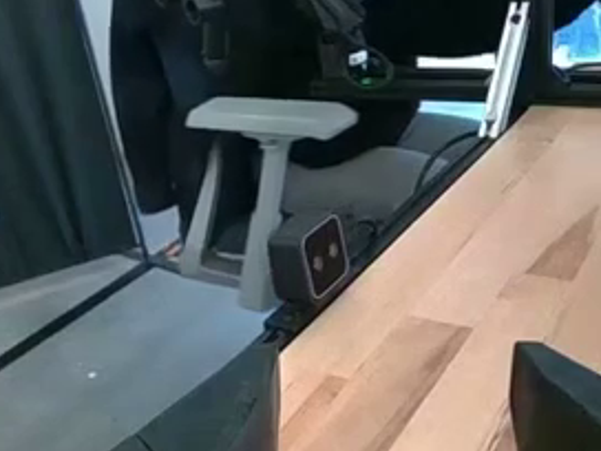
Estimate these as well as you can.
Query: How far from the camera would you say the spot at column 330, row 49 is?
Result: Its depth is about 91.8 centimetres.
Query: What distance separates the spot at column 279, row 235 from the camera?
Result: 45.2 centimetres.
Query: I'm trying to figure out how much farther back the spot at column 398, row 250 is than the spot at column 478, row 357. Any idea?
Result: Depth difference is 12.7 centimetres.
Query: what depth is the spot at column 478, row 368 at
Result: Roughly 37.8 centimetres from the viewpoint.
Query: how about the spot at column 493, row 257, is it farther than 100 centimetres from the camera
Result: no
